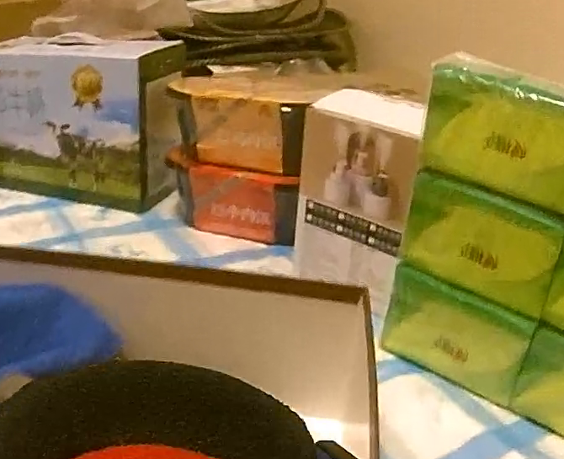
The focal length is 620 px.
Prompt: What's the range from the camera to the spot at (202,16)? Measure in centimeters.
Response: Looks like 132.8 centimeters.

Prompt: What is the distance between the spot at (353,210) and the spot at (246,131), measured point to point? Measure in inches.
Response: Somewhere around 6.5 inches.

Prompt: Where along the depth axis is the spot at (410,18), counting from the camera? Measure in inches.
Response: Maybe 51.7 inches.

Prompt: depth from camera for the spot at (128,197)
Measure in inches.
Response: That's 30.6 inches.

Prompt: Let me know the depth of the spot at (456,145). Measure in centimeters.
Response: Approximately 47.7 centimeters.

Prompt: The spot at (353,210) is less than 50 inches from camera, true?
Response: Yes.

